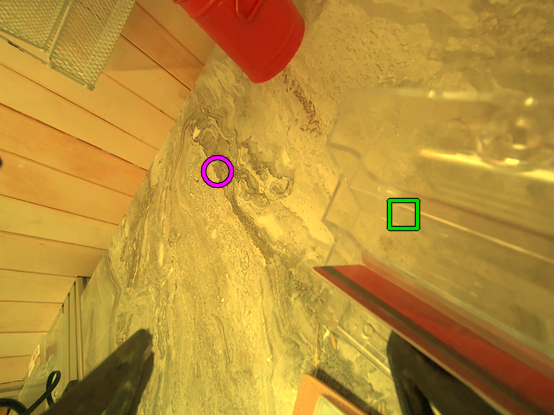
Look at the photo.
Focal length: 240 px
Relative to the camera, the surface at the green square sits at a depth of 0.16 metres.
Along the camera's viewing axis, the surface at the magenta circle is 0.31 metres out.
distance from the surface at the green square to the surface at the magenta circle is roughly 0.22 metres
